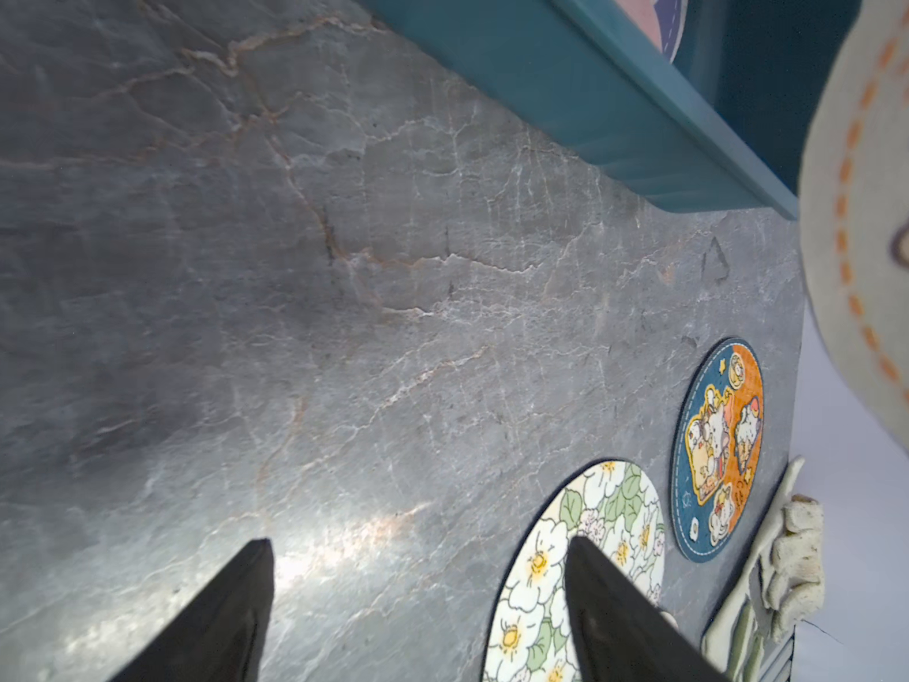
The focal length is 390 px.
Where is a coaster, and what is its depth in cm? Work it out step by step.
Pixel: (718, 438)
Opposite edges: (700, 561), (733, 338)
Size in pixels = sqrt((733 - 700)**2 + (561 - 338)**2) = 225 px
True size ~ 17.5 cm
Depth = focal length * true size / size in pixels = 390 * 17.5 / 225 = 30.3 cm
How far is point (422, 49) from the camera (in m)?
0.15
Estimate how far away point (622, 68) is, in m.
0.12
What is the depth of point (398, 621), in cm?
16.7
